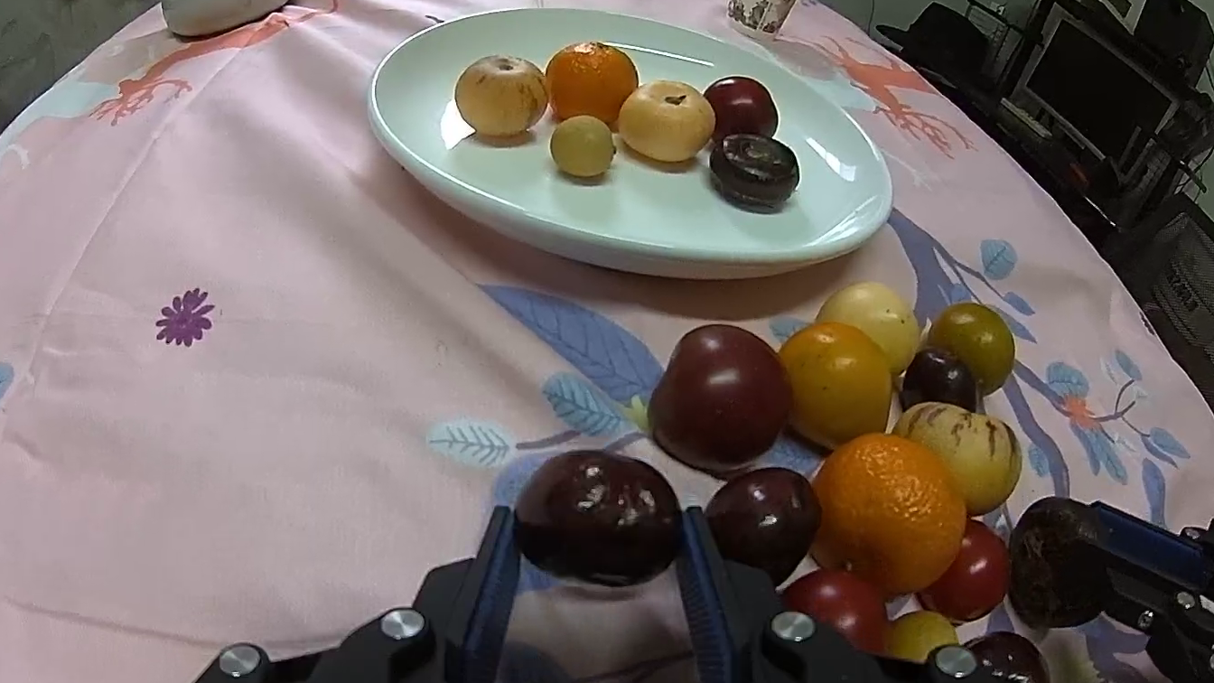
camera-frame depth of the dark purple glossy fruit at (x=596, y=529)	4.0 inches.
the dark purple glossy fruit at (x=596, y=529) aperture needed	1.3 inches.
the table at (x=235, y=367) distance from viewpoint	5.9 inches.
